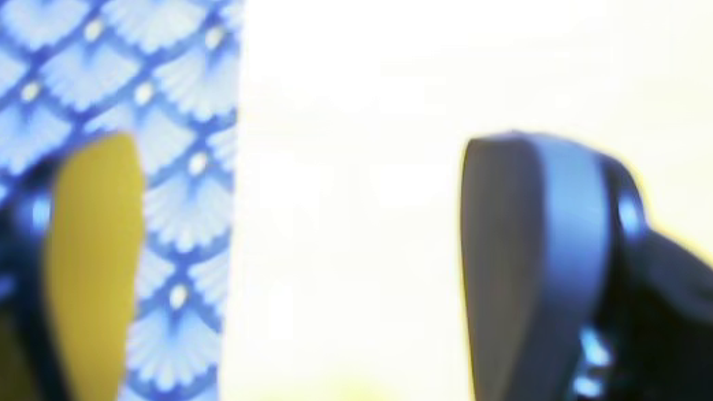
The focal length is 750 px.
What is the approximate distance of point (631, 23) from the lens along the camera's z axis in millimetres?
219

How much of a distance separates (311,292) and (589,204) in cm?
13.2

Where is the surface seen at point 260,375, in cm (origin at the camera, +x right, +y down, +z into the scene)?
(-2.7, 4.9, 20.5)

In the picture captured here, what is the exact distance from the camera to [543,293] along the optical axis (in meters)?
0.084

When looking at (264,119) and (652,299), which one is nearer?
(652,299)

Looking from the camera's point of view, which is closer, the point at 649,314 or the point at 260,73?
the point at 649,314

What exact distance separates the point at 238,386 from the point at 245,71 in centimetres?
9.3

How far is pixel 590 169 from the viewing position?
0.088 metres

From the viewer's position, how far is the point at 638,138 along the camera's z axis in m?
0.212

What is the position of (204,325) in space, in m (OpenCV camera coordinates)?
(-0.044, 0.036, 0.209)

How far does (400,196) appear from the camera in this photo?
213 millimetres

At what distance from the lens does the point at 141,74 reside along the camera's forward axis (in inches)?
8.88

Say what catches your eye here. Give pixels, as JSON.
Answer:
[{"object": "T-shirt", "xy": [649, 178]}]

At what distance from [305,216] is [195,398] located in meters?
0.060

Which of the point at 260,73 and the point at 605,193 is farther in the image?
the point at 260,73

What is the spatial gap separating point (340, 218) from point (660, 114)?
9.3 centimetres

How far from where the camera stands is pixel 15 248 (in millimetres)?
81

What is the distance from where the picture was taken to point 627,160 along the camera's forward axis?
211 millimetres
